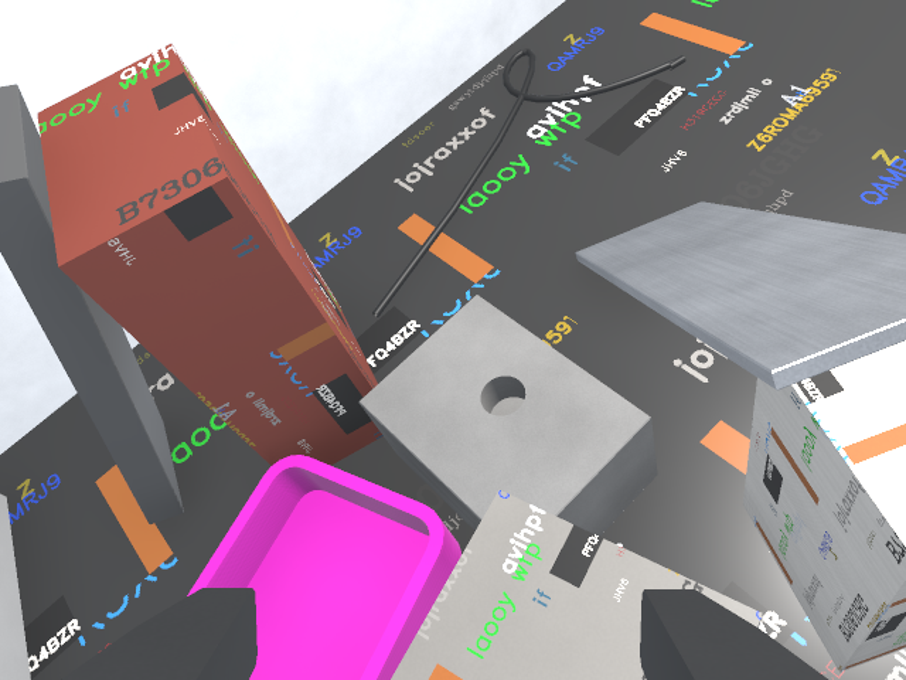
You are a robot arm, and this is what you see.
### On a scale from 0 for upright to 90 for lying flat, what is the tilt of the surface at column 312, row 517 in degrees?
90 deg.

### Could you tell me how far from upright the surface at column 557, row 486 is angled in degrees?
90 deg.

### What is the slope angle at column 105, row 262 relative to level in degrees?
90 deg.

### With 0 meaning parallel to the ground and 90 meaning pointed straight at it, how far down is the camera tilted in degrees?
52 deg.

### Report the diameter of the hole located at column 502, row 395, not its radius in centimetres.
2.0 cm.

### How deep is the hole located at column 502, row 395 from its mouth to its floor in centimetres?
1.9 cm.

